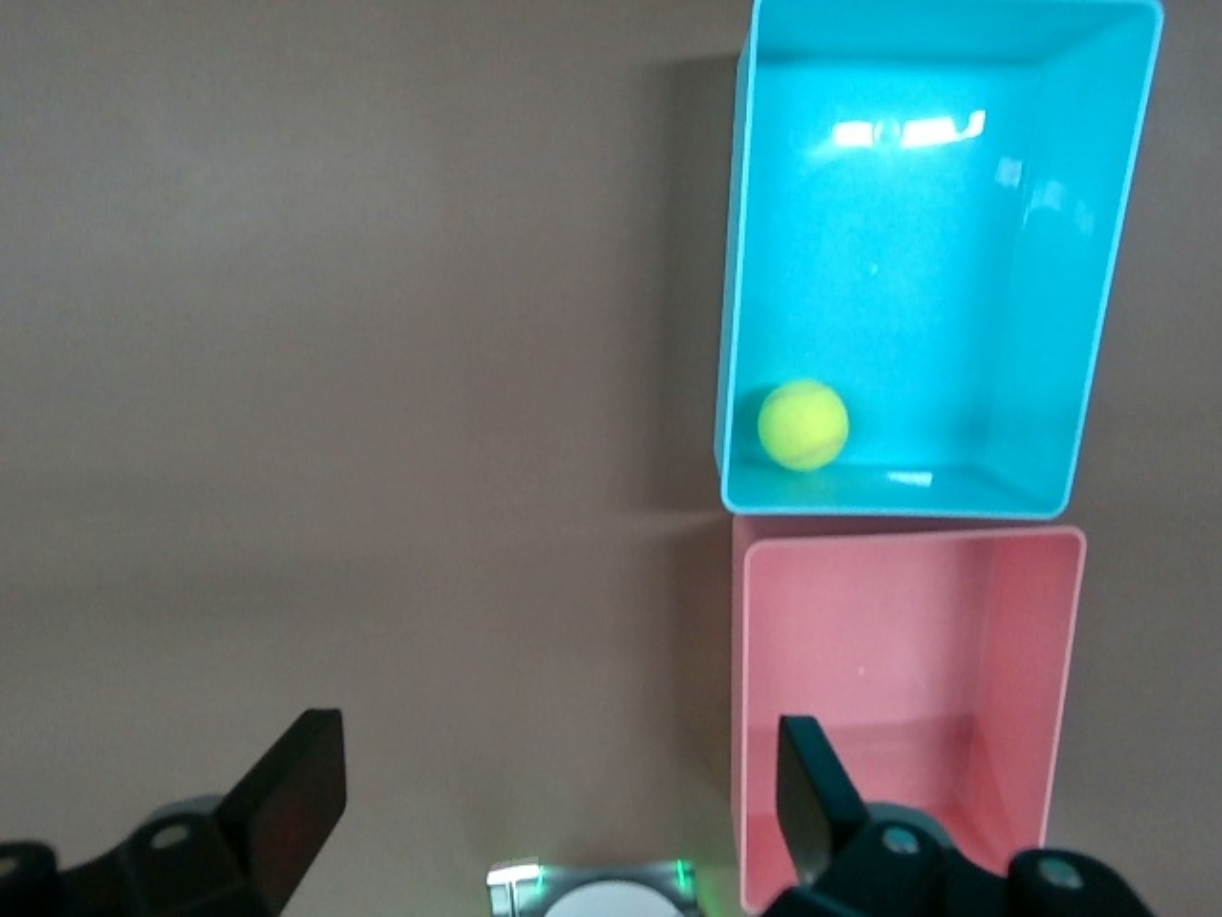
Q1. Width of the yellow-green tennis ball at (804, 415) greater than 3 cm? Yes or no?
A1. Yes

Q2. Which of the two, the pink bin at (923, 640) or the blue bin at (936, 151), is further from the camera?
A2. The pink bin

Q3. I want to know how far the yellow-green tennis ball at (804, 415) is from the camera. Measure in centimeters.
A3. Around 48.7 cm

